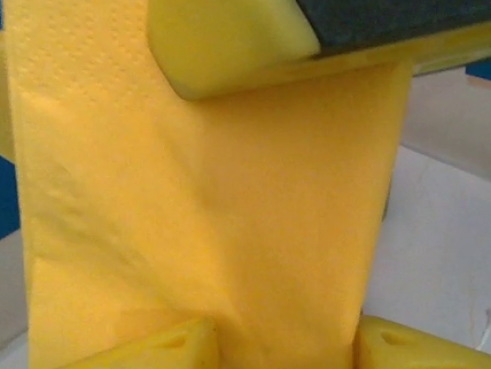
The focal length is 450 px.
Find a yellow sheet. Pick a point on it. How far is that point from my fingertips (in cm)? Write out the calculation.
Where the fingertips would meet: at (283, 340), depth ~ 9.4 cm
Yellow sheet: at (231, 209), depth ~ 8.2 cm
Ahead = object depth - fingertip depth = 8.2 - 9.4 = -1.2 cm
Right of the fingertips ~ -1.0 cm
Down from the fingertips ~ -2.8 cm
Distance = sqrt(ahead**2 + right**2 + down**2) = sqrt((-1.2)**2 + (-1.0)**2 + (-2.8)**2) = 3.2 cm
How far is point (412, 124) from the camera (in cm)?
84.6
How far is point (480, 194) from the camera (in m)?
0.68
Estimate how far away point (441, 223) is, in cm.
64.9
